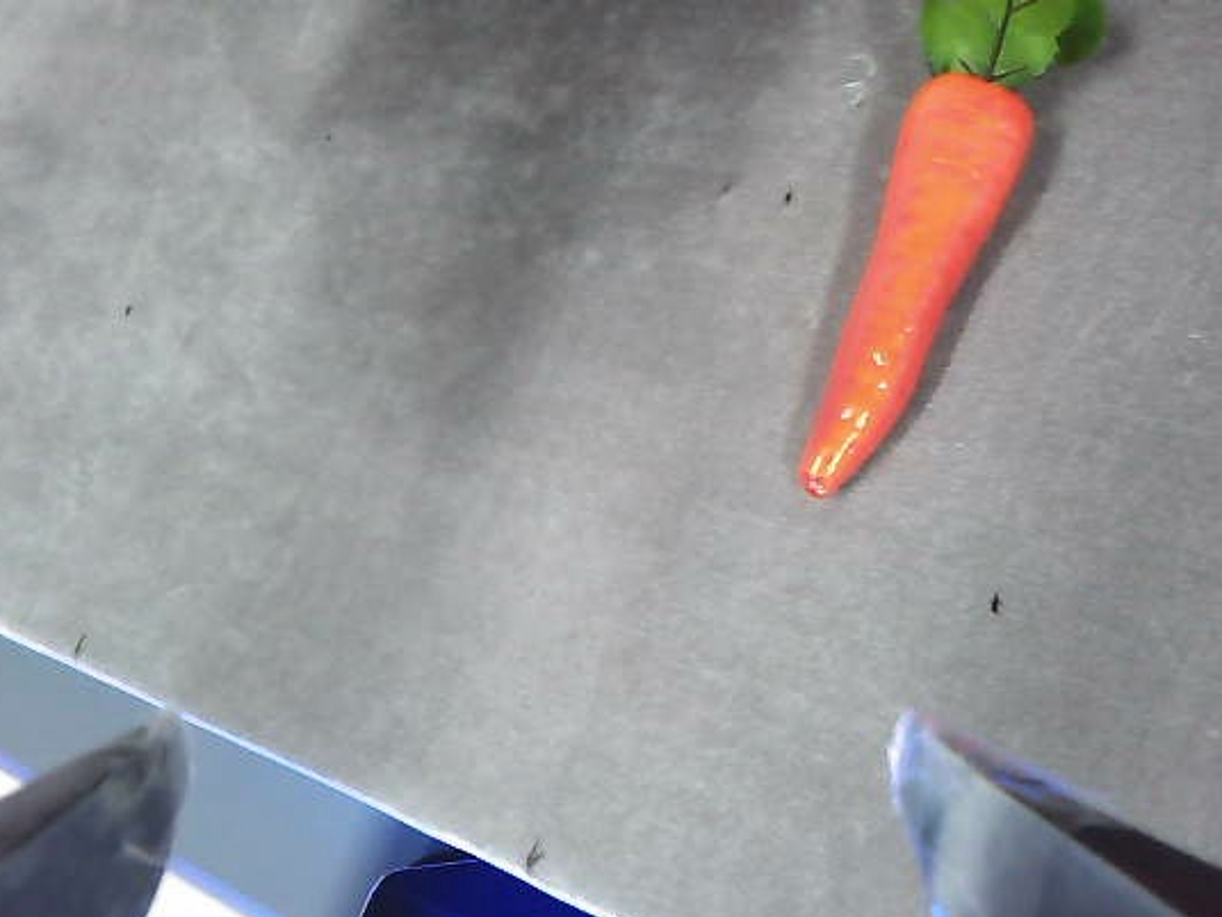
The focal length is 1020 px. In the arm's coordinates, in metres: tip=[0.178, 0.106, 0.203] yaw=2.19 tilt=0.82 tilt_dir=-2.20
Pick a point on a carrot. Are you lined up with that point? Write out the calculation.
Carrot: at (917, 249)
Spot straight below the gripper: (757, 874)
Offset right in the image ≈ 0.067 m
Offset up in the image ≈ 0.180 m
Image right, in the arm's axes = (cos(yaw), sin(yaw)) = (cos(2.19), sin(2.19)) = (-0.580, 0.814)
Image up, in the arm's axes = (-sin(yaw), cos(yaw)) = (-0.814, -0.580)
Move = offset right · image right + offset up · image up = 0.067 · (-0.580, 0.814) + 0.180 · (-0.814, -0.580) = (-0.185, -0.050) m
Goal = tip + move = (0.178, 0.106) + (-0.185, -0.050) = (-0.007, 0.056) m
Distance to move = √((-0.185)² + (-0.050)²) = 0.192 m
Lined up (within 0.02 m)? 0.192 ≥ 0.02, so no
